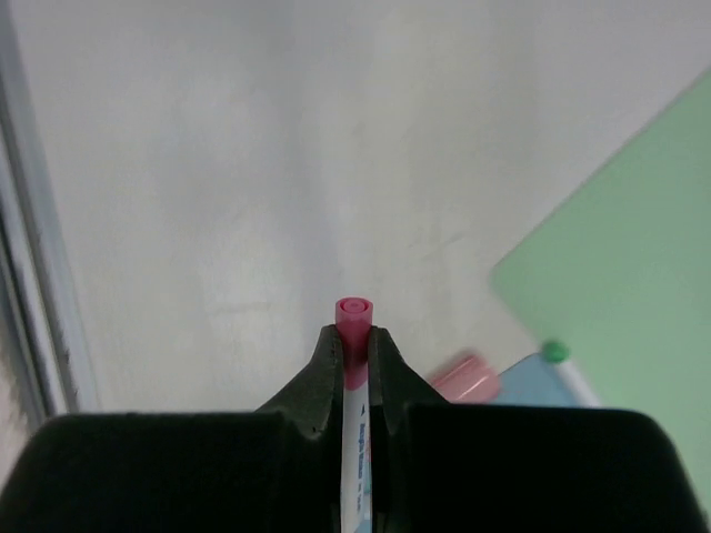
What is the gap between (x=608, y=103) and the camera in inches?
9.15

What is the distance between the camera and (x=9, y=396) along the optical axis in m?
0.23

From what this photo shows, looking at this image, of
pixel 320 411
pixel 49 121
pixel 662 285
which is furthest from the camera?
pixel 662 285

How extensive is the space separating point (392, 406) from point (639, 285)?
227 mm

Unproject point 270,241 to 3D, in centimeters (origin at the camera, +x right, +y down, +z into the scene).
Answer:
(-4.8, -1.5, 23.4)

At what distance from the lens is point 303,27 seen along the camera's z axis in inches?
8.65

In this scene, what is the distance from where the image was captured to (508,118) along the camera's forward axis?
231 mm

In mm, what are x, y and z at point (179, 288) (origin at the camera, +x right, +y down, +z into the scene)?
(-98, 10, 235)

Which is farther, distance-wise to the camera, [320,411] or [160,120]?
[160,120]

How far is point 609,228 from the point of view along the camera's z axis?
0.793 feet

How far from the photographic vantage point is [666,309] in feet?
0.82

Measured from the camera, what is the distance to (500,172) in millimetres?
235

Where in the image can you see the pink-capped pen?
[353, 436]

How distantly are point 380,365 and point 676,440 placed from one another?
0.26 m

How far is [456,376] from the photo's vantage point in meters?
0.24

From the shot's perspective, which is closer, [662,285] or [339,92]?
[339,92]

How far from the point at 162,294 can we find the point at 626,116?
268mm

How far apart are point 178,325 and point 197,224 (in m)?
0.06
